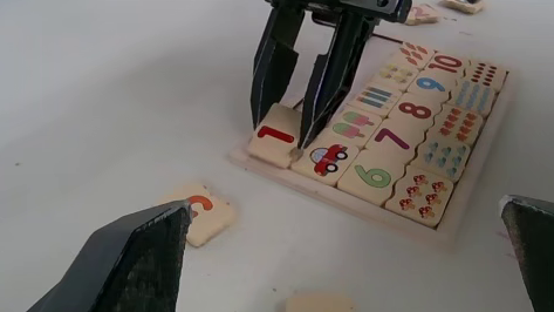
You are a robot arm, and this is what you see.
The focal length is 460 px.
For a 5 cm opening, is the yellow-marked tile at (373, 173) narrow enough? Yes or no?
yes

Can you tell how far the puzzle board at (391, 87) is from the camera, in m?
~0.323 m

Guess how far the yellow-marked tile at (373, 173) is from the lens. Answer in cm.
~25.6 cm

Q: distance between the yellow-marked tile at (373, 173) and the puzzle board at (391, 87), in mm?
~92 mm

